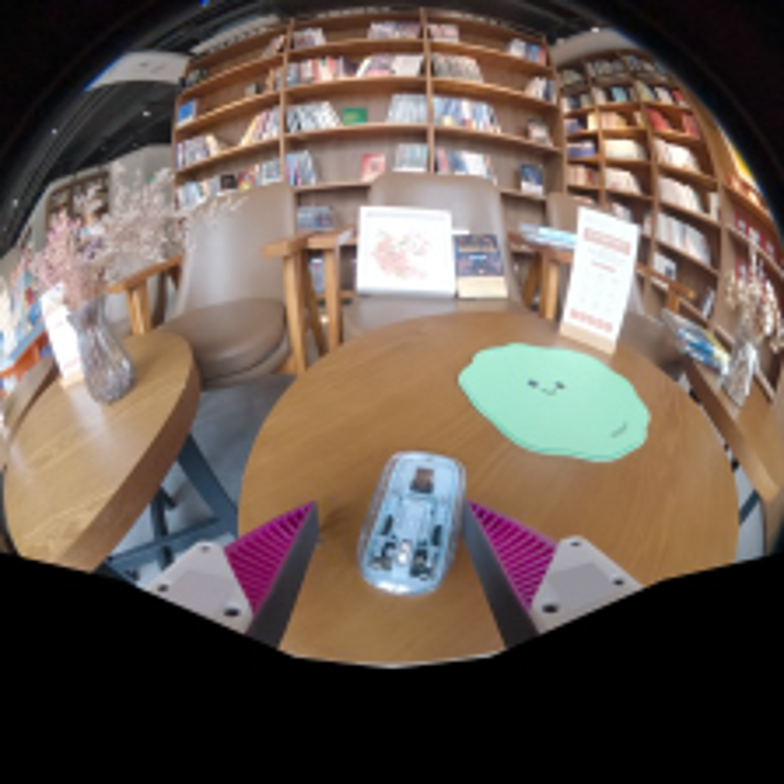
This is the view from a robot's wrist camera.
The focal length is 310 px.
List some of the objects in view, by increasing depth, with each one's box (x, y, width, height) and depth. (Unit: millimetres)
- green mouse pad: [458, 343, 193, 119]; 308 mm
- white sign stand: [560, 210, 80, 144]; 335 mm
- brown leather chair: [158, 182, 146, 206]; 826 mm
- dark book: [455, 234, 53, 64]; 864 mm
- white framed picture: [357, 206, 98, 92]; 867 mm
- brown leather chair: [343, 172, 182, 168]; 880 mm
- dark book: [217, 175, 21, 17]; 1453 mm
- dark book: [518, 164, 24, 32]; 1517 mm

